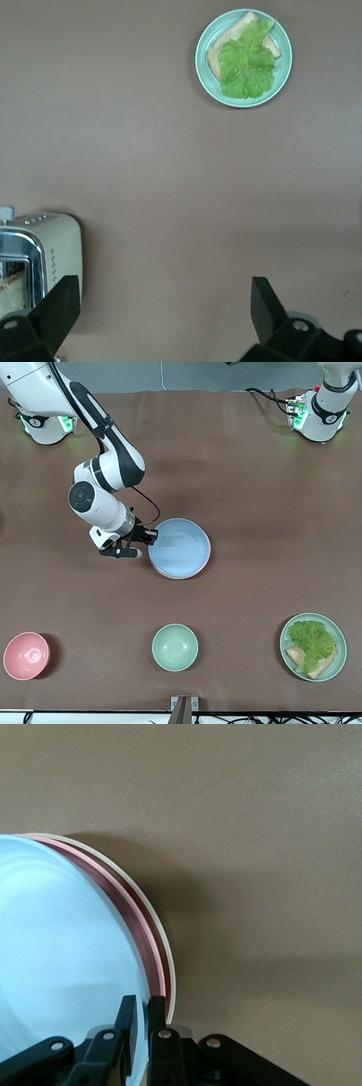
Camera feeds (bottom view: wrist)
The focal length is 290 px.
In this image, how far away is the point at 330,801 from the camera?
16.6 centimetres

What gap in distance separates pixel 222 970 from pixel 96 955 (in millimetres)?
85

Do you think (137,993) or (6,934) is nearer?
(137,993)

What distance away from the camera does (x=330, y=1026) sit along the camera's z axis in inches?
7.48

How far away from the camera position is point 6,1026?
21.8 cm

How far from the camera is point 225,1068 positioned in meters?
0.098

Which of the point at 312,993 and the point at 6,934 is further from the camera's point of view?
the point at 6,934

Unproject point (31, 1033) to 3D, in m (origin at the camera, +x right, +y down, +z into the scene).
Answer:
(-0.116, 0.100, 0.218)

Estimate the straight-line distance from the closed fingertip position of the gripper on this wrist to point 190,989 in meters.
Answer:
0.054

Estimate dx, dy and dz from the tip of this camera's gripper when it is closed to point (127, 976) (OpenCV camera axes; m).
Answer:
(-0.012, -0.014, 0.022)

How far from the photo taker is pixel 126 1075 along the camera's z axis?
0.124 meters

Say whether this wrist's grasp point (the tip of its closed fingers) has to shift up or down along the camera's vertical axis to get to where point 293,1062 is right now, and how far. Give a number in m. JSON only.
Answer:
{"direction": "down", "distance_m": 0.047}

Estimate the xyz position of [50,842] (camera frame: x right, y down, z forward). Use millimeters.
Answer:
(-81, -39, 176)

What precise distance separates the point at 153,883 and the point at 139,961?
6.4 centimetres

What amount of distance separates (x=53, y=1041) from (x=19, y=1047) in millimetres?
145

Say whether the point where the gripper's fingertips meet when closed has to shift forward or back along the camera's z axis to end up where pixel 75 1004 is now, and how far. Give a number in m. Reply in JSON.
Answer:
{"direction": "forward", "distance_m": 0.042}

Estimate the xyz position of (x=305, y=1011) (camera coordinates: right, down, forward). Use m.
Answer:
(0.080, 0.069, 0.192)

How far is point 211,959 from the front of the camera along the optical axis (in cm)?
20.1

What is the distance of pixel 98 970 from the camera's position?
0.634ft

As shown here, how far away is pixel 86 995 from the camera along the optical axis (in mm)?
200

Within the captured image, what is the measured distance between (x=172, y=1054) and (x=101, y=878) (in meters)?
0.102

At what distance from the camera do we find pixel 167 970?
0.182 m

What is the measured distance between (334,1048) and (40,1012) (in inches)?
8.16

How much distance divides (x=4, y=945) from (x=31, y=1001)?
0.048 metres

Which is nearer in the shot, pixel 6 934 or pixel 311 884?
pixel 311 884
